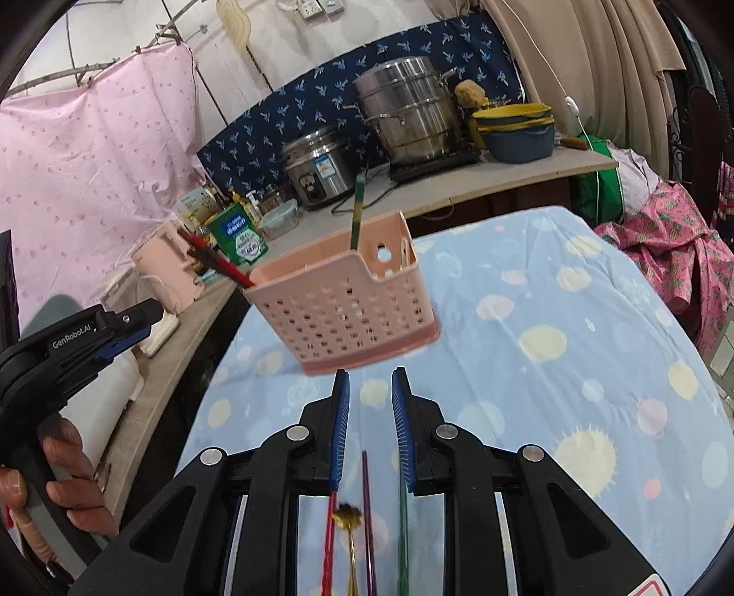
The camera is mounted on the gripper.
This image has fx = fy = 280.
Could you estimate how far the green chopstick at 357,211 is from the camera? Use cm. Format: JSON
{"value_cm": 22.5}
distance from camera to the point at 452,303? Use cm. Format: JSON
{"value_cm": 36.2}
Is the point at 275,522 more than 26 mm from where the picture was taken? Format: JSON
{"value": true}
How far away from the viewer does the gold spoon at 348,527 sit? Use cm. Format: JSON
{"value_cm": 19.6}
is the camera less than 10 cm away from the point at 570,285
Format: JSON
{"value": false}
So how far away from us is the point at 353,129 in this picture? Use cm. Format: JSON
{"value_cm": 98.9}
